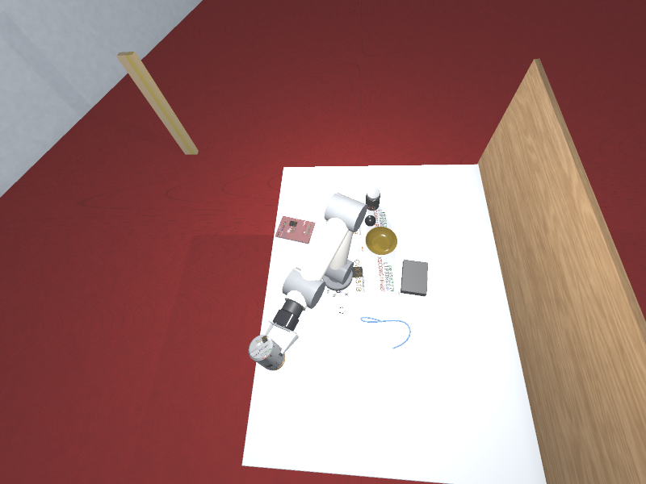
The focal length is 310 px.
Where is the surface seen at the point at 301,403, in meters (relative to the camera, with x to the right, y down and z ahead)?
(-0.086, 0.653, 1.237)

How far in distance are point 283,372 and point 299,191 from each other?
91.7cm

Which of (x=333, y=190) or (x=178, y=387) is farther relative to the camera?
(x=178, y=387)

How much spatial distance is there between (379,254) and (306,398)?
2.291ft

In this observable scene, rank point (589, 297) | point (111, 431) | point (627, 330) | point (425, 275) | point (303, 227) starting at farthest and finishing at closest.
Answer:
1. point (111, 431)
2. point (303, 227)
3. point (425, 275)
4. point (589, 297)
5. point (627, 330)

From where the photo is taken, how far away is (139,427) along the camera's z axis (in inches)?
71.34

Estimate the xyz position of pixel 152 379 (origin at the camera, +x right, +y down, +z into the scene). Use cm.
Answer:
(-107.2, 86.4, 192.5)

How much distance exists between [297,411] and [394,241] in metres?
0.860

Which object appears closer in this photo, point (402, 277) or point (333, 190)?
point (402, 277)

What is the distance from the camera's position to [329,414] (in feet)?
3.976

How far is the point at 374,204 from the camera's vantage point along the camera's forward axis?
5.078 feet

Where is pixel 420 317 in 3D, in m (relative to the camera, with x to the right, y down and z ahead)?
(0.427, 0.331, 1.346)

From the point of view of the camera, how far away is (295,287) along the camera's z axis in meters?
1.070

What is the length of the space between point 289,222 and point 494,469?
4.301 ft

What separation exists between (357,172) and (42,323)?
2.411 metres

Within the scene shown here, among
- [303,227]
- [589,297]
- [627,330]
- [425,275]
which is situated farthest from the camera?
[303,227]

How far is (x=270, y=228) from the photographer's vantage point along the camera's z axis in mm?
2336

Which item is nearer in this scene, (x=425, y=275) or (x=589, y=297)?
(x=589, y=297)

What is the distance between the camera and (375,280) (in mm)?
1438

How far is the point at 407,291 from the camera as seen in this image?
4.486 ft

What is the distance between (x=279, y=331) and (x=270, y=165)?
5.401 ft

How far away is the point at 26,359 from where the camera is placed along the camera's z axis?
80.82 inches

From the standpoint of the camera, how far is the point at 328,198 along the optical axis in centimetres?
166.2
